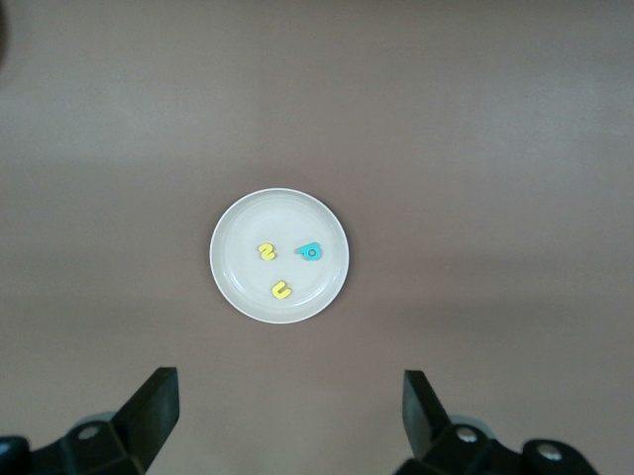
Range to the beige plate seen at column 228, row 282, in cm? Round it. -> 56
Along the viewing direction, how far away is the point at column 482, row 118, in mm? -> 536
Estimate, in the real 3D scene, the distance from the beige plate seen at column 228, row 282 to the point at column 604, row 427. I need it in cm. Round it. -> 64
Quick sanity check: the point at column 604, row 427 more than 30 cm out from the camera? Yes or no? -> yes
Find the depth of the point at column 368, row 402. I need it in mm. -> 609
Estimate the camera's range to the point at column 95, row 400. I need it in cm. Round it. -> 61
